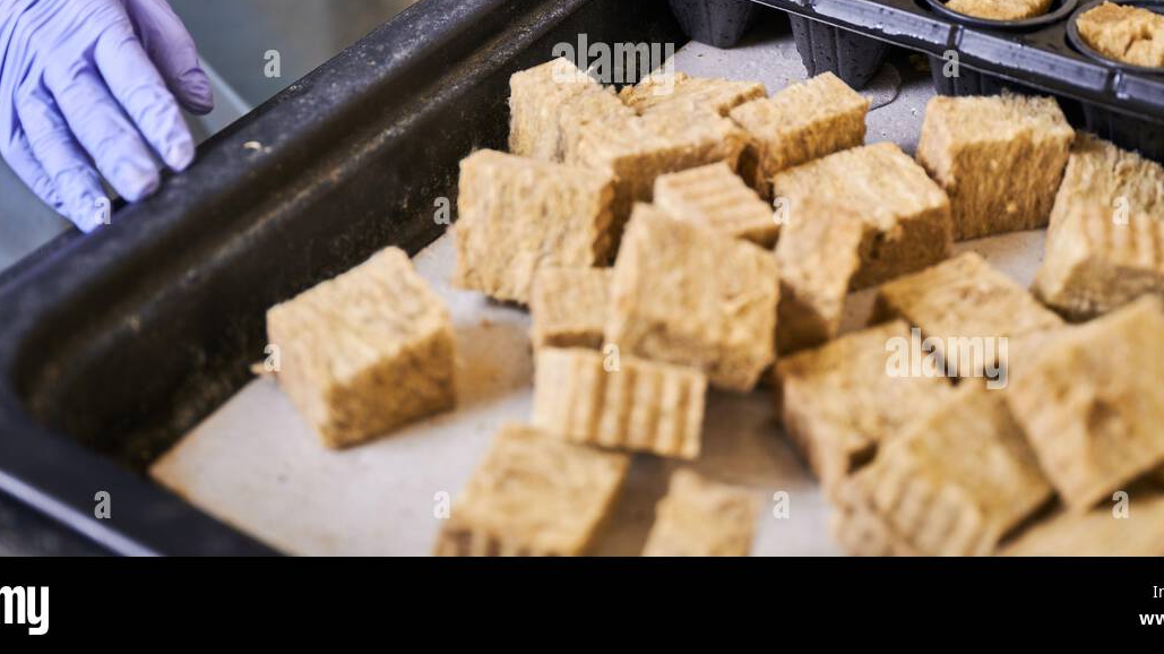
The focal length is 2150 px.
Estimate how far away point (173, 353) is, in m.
0.614
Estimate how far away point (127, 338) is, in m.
0.601
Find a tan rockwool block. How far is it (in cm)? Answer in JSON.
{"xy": [941, 485], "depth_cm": 56.4}
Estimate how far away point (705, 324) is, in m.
0.600
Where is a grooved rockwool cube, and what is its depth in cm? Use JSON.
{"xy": [1111, 402], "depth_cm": 56.3}
